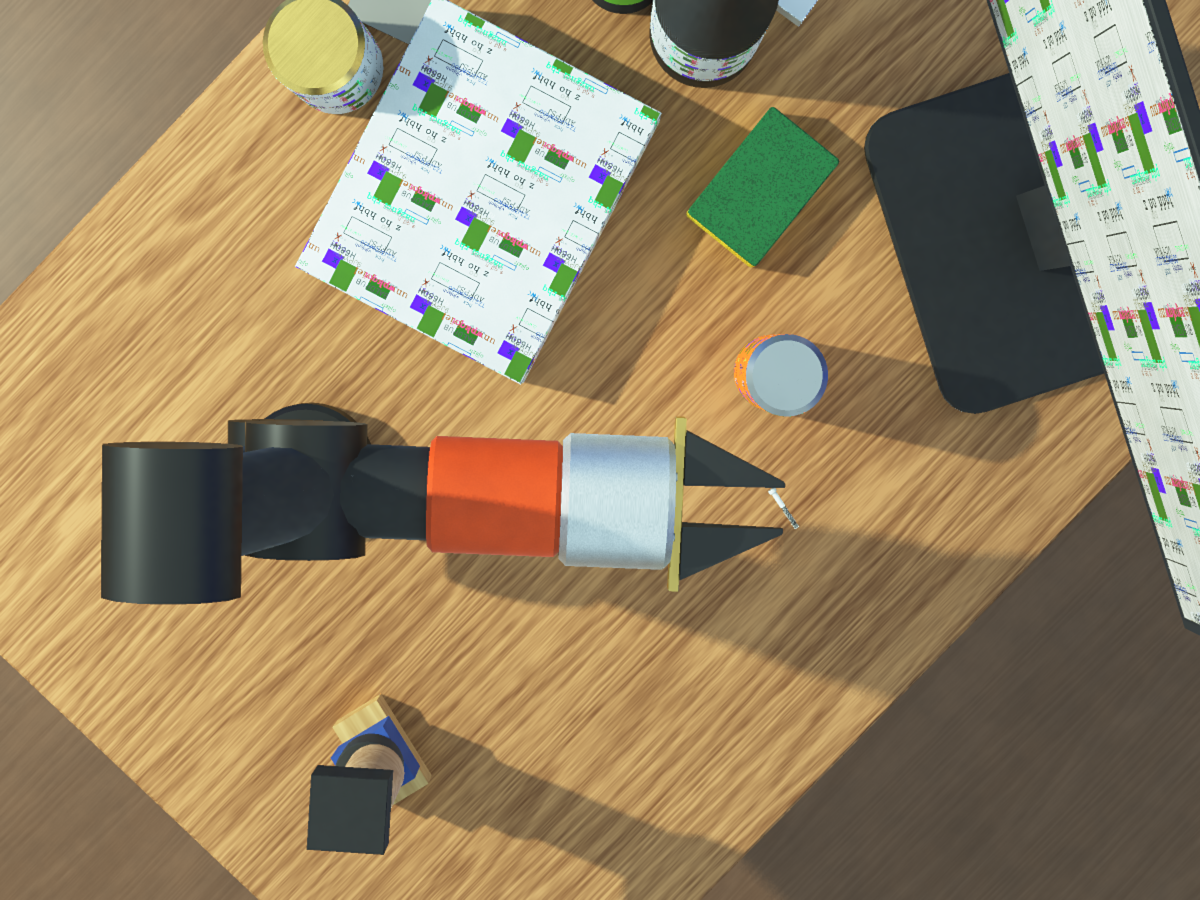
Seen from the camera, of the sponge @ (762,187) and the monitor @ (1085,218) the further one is the sponge.
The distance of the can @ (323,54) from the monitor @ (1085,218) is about 0.49 meters.
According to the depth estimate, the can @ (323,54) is 1.36 meters from the camera.
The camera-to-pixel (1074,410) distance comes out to 1.49 meters.
